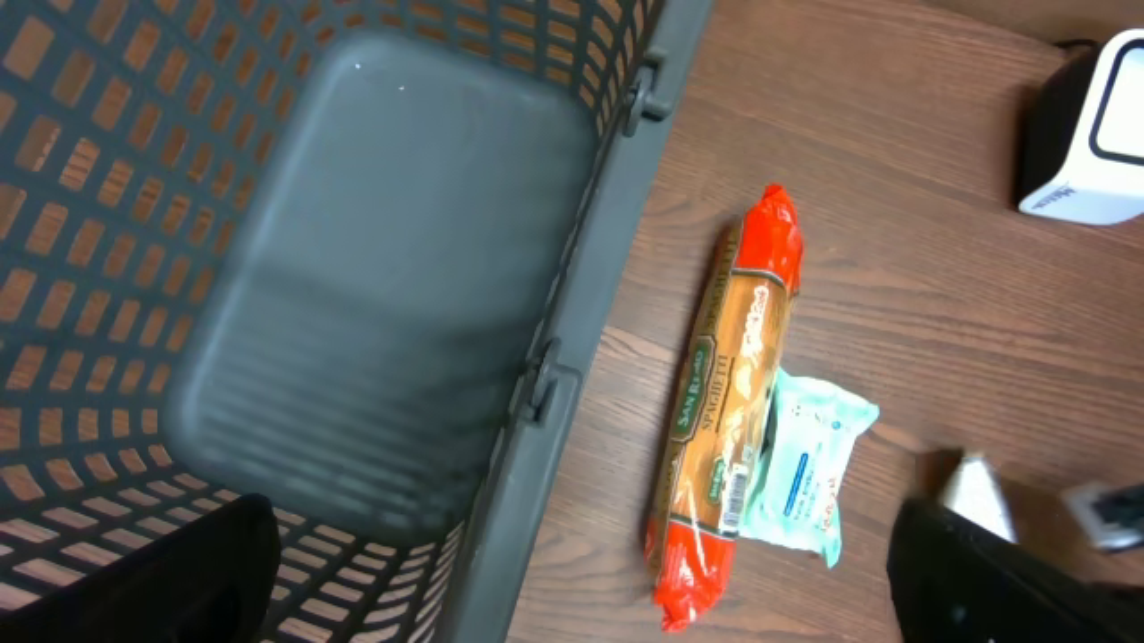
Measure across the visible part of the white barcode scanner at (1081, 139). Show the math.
Actual size ≈ 13.0 cm
Endpoints: (1081, 56), (1081, 222)
Size in pixels = 222 − 56 = 166 px
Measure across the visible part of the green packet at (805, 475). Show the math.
Actual size ≈ 12.2 cm
Endpoints: (786, 546), (831, 384)
Size in pixels = √((831 − 786)² + (546 − 384)²) = 168 px
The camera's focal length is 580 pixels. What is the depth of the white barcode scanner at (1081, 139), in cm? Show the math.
Depth = focal length × actual size / size in pixels = 580 × 13.0 / 166 = 45.4 cm
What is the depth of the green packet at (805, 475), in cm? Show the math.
Depth = focal length × actual size / size in pixels = 580 × 12.2 / 168 = 42.1 cm
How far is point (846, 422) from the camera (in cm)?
42.3
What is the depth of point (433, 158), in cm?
44.8
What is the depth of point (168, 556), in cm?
7.3
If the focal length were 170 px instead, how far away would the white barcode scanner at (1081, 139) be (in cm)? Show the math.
Depth = focal length × actual size / size in pixels = 170 × 13.0 / 166 = 13.3 cm
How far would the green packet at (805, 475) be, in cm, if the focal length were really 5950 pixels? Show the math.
Depth = focal length × actual size / size in pixels = 5950 × 12.2 / 168 = 432.1 cm
